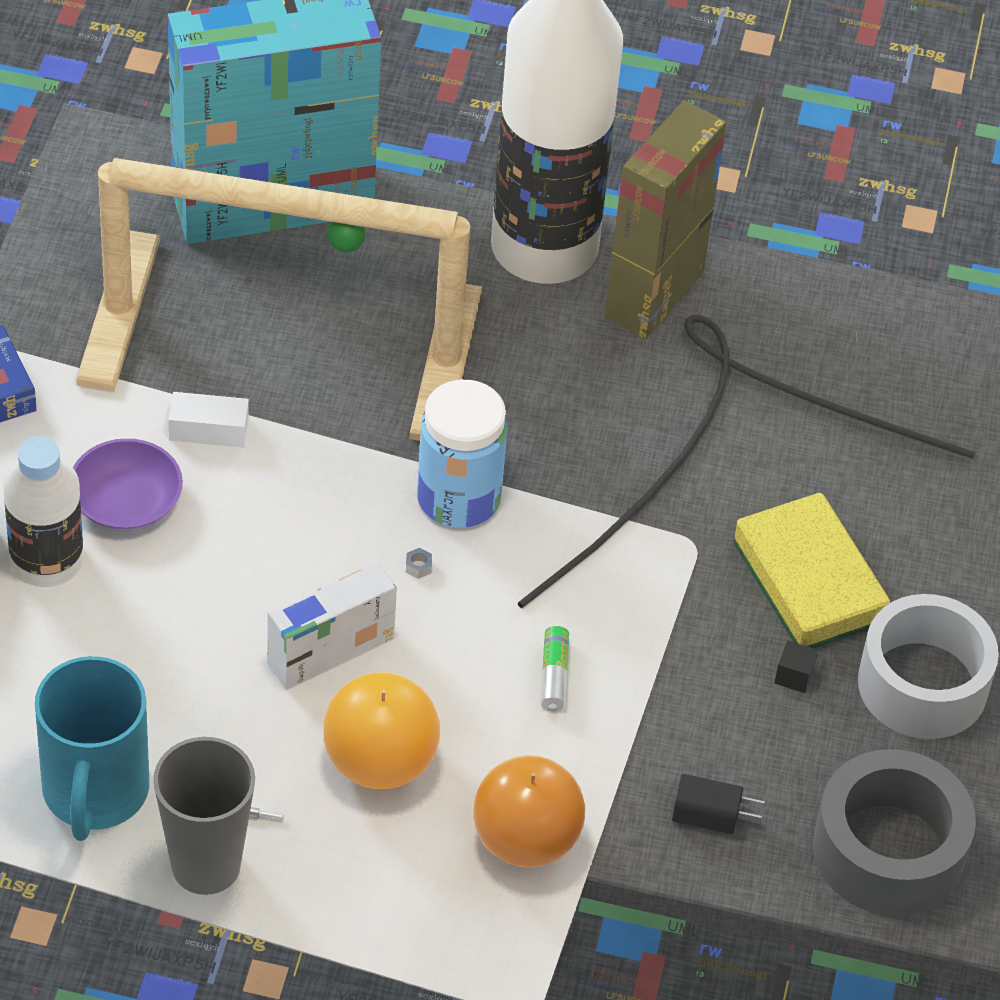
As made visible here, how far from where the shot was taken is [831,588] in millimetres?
2585

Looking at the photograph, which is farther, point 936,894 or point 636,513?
point 636,513

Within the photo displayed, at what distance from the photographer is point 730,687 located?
8.397 ft

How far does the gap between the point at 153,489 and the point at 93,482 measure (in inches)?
1.80

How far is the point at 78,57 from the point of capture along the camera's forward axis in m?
3.759

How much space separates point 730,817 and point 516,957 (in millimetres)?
185

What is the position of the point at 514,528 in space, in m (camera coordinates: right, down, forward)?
(0.011, 0.022, 2.637)

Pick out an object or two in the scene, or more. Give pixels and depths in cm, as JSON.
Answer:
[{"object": "block", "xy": [208, 419], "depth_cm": 265.3}]

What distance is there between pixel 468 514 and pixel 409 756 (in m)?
0.249

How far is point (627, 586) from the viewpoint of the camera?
2609 millimetres

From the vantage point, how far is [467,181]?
3678 mm

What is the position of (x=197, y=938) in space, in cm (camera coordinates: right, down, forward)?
(-26.9, 39.0, 309.2)

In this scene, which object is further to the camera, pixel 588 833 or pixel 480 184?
pixel 480 184

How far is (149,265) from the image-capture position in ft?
9.074

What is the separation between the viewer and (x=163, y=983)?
3.061m

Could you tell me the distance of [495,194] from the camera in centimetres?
276.8

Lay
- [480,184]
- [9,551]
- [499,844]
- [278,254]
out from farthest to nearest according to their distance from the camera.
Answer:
1. [480,184]
2. [278,254]
3. [9,551]
4. [499,844]

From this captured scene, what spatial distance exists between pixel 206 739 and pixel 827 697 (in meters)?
0.480
